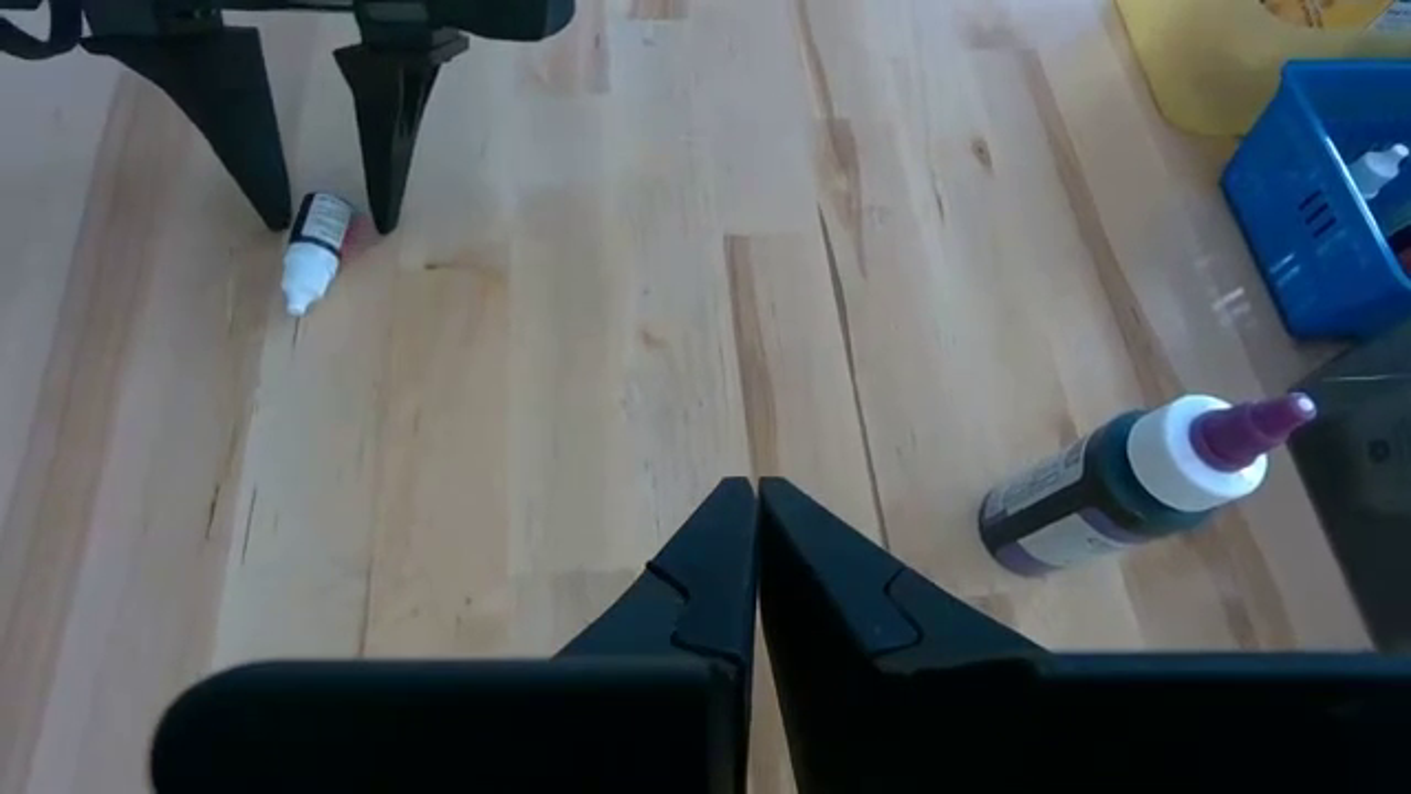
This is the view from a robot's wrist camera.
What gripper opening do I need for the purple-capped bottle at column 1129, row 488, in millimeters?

34 mm

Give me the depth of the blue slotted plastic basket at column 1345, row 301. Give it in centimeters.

27.2 cm

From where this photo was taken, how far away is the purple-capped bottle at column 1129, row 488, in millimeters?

188 mm

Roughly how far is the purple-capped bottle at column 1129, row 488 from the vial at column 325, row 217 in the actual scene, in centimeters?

28.5 cm

